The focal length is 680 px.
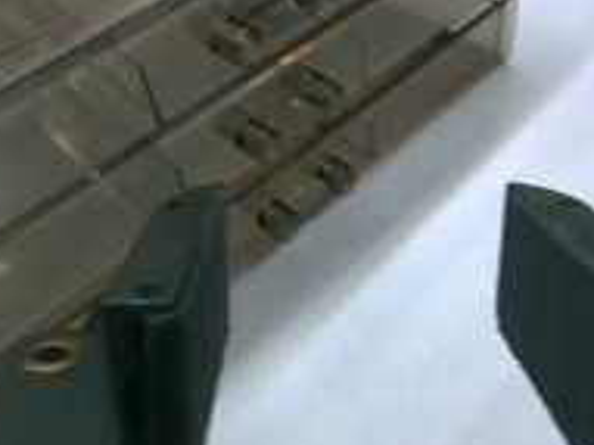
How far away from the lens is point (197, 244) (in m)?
0.088

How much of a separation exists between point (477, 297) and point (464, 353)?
2.1 cm

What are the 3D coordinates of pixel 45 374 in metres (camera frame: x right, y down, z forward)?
(-0.025, 0.015, 0.067)

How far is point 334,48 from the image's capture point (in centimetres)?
20.6

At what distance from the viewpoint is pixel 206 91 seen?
0.582ft

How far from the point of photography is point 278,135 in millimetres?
207

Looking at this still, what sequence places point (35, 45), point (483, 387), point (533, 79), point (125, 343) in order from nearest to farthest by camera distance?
point (125, 343) < point (35, 45) < point (483, 387) < point (533, 79)

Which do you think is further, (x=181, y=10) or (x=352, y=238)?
(x=352, y=238)

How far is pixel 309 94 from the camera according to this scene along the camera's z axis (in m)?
0.206

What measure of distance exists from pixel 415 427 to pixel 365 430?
0.015 metres

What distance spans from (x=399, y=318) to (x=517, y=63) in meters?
0.133

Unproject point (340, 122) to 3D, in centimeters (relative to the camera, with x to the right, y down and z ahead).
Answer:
(1.5, -3.4, 22.8)

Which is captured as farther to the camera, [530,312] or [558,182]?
[558,182]

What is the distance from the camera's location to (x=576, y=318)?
8.3 centimetres

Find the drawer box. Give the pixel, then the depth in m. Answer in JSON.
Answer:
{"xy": [88, 66], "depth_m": 0.151}

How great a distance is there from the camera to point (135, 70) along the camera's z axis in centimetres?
15.8

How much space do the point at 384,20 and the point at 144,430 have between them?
174 mm

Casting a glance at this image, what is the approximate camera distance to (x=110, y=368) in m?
0.071
